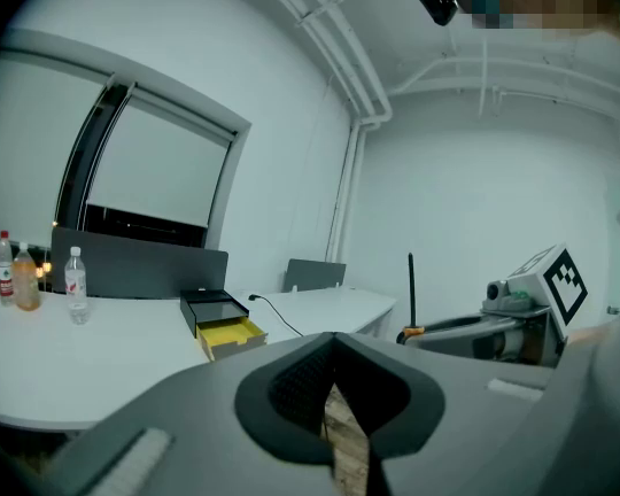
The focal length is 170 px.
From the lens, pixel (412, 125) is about one hundred sixty centimetres away.
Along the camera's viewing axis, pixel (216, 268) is eighty-two centimetres out.
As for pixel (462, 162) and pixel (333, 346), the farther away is pixel (462, 162).
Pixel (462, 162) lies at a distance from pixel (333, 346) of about two hundred twelve centimetres.
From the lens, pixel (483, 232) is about one hundred eleven centimetres away.
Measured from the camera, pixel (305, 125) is one hundred twenty-five centimetres away.
